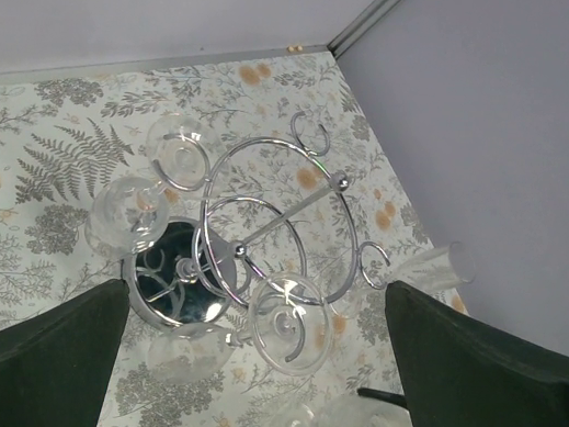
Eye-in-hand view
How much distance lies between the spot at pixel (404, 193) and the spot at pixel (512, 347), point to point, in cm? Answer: About 82.7 centimetres.
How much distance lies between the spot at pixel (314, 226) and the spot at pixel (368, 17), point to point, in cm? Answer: About 46.4 centimetres.
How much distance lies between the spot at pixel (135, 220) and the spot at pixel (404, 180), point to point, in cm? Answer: About 69.5 centimetres.
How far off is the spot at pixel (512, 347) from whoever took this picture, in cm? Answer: About 8.7 centimetres.
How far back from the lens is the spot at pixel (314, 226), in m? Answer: About 0.700 metres.
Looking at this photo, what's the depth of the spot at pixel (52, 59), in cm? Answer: About 52.1 centimetres.
